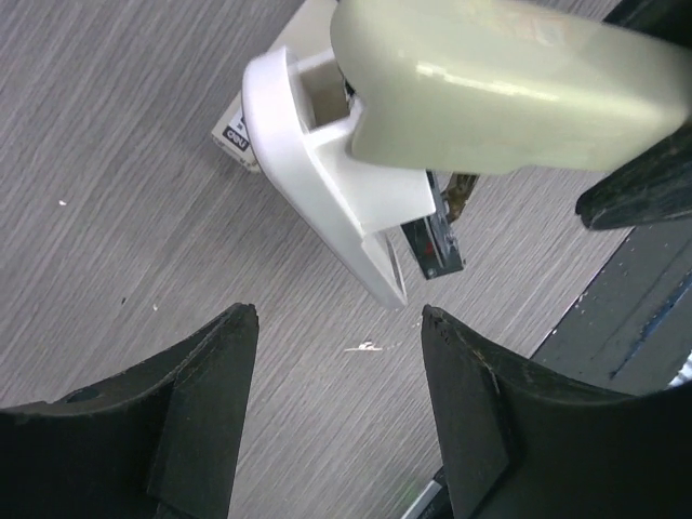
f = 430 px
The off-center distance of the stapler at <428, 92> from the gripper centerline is 0.6 inches right.
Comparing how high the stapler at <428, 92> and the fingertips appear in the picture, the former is higher.
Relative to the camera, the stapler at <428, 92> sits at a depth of 2.5 inches.
